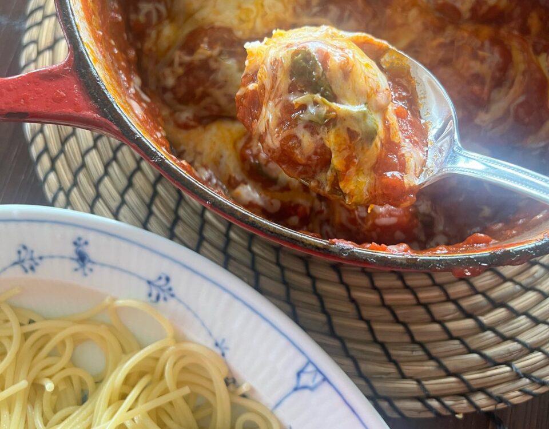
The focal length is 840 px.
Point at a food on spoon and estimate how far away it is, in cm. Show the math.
Location: (335, 114)
Edge pixels: (248, 43), (416, 182)
Size in pixels = √((416 - 248)² + (182 - 43)²) = 218 px
Physical size ≈ 7.2 cm
Distance = focal length × physical size / size in pixels = 840 × 7.2 / 218 = 27.7 cm
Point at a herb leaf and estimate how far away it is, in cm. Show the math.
Location: (310, 74)
Edge pixels: (293, 52), (330, 100)
Size in pixels = √((330 - 293)² + (100 - 52)²) = 61 px
Physical size ≈ 1.9 cm
Distance = focal length × physical size / size in pixels = 840 × 1.9 / 61 = 26.2 cm
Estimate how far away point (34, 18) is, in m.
0.351
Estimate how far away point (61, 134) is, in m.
0.331
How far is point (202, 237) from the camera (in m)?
0.317
